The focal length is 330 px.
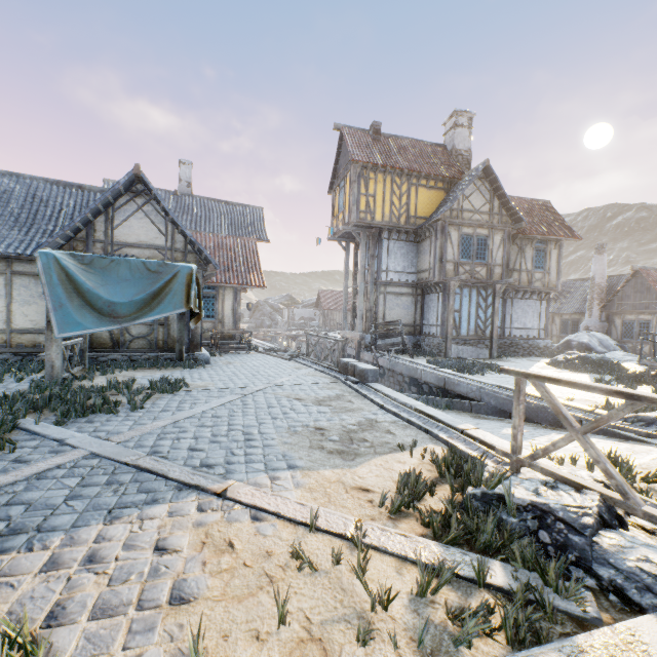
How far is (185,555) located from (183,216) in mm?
22721

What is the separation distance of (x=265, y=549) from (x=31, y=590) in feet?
5.09

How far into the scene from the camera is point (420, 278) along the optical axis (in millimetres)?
18625

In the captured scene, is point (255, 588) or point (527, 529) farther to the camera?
point (527, 529)

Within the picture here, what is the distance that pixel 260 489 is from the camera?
11.5 ft

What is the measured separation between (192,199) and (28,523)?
77.4ft

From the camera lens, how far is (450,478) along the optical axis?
3.66 m

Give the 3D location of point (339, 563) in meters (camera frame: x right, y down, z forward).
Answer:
(0.08, 1.79, 2.51)

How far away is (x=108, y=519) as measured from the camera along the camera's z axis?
9.73ft

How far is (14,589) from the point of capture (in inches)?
86.7

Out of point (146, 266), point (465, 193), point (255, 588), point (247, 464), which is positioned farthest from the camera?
point (465, 193)

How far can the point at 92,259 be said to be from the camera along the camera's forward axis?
7.71 metres

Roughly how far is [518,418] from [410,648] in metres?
2.68

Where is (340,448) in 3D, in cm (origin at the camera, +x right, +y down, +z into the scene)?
(17, 175, 480)

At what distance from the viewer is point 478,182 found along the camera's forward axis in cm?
1708

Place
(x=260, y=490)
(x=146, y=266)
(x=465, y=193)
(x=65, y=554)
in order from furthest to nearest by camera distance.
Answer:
(x=465, y=193) → (x=146, y=266) → (x=260, y=490) → (x=65, y=554)

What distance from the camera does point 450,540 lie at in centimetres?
277

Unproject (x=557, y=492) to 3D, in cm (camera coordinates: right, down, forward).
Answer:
(226, 161, 323)

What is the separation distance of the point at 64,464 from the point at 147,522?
1.86 meters

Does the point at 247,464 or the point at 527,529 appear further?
the point at 247,464

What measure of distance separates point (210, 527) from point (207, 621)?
37.1 inches

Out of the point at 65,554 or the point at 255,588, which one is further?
the point at 65,554

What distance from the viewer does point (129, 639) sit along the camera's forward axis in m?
1.91
